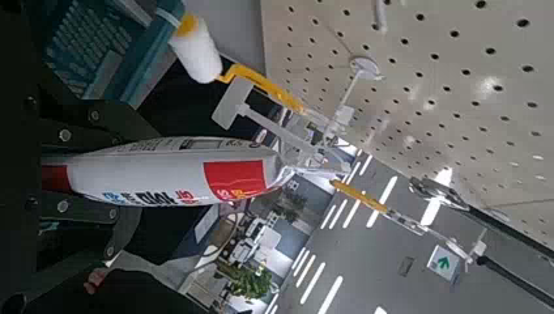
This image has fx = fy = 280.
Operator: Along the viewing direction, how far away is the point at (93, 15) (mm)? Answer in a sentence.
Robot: The depth of the point at (93, 15) is 373 millimeters.
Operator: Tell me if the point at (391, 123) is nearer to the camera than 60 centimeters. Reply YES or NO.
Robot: YES
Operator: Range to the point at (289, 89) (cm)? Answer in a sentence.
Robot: The distance between the lens and the point at (289, 89) is 45.9 centimeters.
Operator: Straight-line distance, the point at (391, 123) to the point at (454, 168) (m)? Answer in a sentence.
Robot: The point at (391, 123) and the point at (454, 168) sit about 0.108 meters from each other.
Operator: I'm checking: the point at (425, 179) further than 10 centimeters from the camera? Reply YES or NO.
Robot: YES
